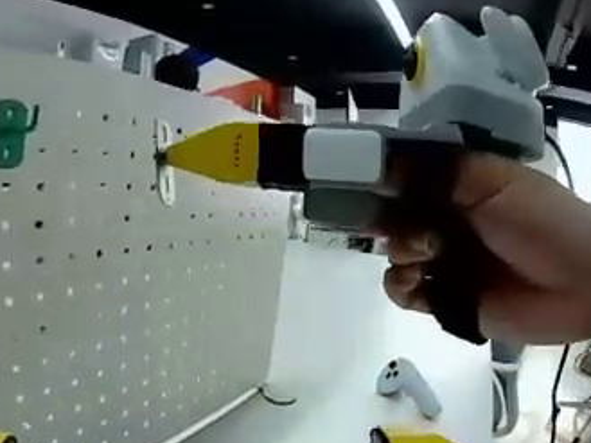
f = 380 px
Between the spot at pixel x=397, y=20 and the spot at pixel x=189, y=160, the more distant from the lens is the spot at pixel x=397, y=20.
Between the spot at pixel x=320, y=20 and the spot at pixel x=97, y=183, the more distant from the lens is the spot at pixel x=320, y=20.
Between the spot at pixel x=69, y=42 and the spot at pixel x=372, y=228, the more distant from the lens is the spot at pixel x=69, y=42.
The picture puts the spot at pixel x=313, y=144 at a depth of 14.8 centimetres.
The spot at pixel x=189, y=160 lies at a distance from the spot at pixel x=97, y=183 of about 12.3 centimetres.
